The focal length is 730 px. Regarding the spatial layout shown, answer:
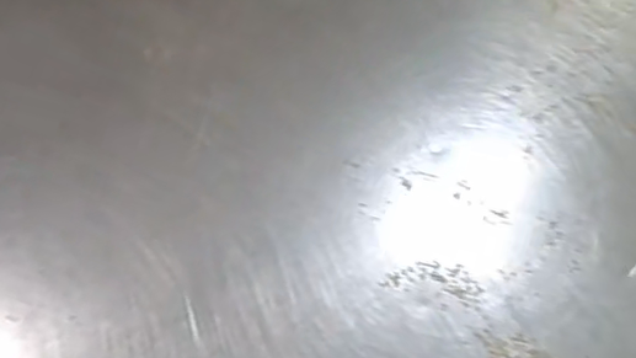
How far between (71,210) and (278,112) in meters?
0.21

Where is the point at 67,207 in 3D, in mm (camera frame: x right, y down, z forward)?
(-222, 25, 647)

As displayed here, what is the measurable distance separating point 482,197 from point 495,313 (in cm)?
10.2

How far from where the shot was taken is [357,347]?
56.0 centimetres

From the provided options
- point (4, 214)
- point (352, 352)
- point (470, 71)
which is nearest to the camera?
point (352, 352)

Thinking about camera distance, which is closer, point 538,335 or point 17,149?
point 538,335

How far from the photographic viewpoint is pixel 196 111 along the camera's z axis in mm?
697

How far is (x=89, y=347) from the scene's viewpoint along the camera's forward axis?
573 millimetres

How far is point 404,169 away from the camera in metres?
0.65

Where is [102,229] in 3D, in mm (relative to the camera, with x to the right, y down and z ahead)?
(-186, 44, 634)

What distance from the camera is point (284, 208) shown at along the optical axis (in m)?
0.63

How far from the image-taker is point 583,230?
0.59 m

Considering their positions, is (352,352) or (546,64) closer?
(352,352)

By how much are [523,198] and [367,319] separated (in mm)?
167

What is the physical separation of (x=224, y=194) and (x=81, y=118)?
17.3cm

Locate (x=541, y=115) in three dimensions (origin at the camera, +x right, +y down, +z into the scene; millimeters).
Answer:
(202, -58, 664)

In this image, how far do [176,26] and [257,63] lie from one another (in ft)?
0.33

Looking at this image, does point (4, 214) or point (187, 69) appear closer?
point (4, 214)

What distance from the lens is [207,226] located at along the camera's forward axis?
0.62 metres

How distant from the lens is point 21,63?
738 mm

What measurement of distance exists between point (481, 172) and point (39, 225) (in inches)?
15.23

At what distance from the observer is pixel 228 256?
60.4 cm

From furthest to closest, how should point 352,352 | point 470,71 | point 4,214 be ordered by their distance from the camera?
point 470,71, point 4,214, point 352,352
